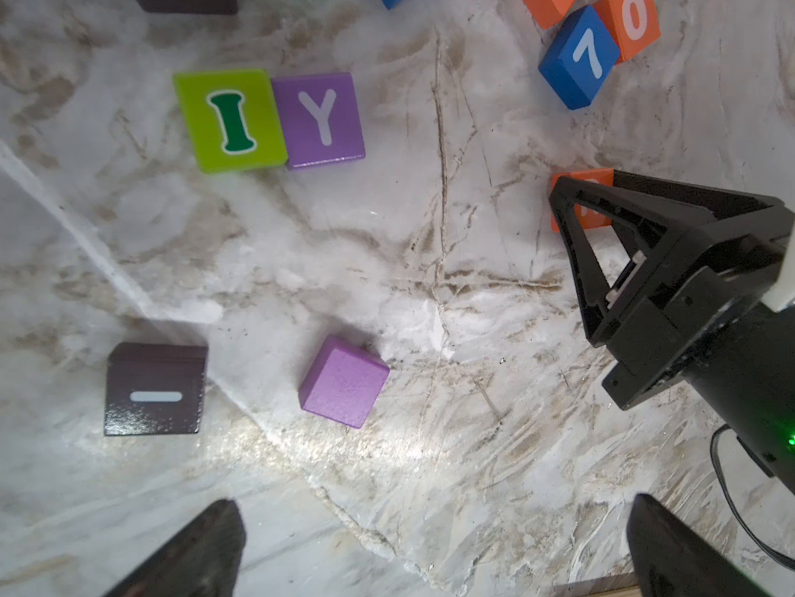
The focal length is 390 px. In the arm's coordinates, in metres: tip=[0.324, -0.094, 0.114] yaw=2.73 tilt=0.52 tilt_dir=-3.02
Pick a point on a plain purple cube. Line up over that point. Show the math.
Plain purple cube: pixel (343, 382)
Where the gripper would land: (349, 379)
Offset right in the picture ≈ -0.003 m
Offset up in the picture ≈ -0.001 m
Picture right, in the arm's axes = (cos(yaw), sin(yaw)) = (cos(2.73), sin(2.73)) = (-0.916, 0.400)
Picture up, in the arm's axes = (-sin(yaw), cos(yaw)) = (-0.400, -0.916)
Move = offset right × picture right + offset up × picture up = -0.003 × (-0.916, 0.400) + (-0.001) × (-0.400, -0.916) = (0.003, 0.000) m
Goal = tip + move = (0.324, -0.094) + (0.003, 0.000) = (0.327, -0.094) m
Length of the move = √(0.003² + 0.000²) = 0.003 m
Lined up already (within 0.02 m)? 0.003 < 0.02, so yes
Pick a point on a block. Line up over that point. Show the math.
Block: pixel (228, 104)
Where the gripper would land: (349, 379)
Offset right in the picture ≈ -0.037 m
Offset up in the picture ≈ 0.100 m
Picture right, in the arm's axes = (cos(yaw), sin(yaw)) = (cos(2.73), sin(2.73)) = (-0.916, 0.400)
Picture up, in the arm's axes = (-sin(yaw), cos(yaw)) = (-0.400, -0.916)
Move = offset right × picture right + offset up × picture up = -0.037 × (-0.916, 0.400) + 0.100 × (-0.400, -0.916) = (-0.006, -0.106) m
Goal = tip + move = (0.324, -0.094) + (-0.006, -0.106) = (0.318, -0.200) m
Length of the move = √((-0.006)² + (-0.106)²) = 0.106 m
Lined up already (within 0.02 m)? 0.106 ≥ 0.02, so no
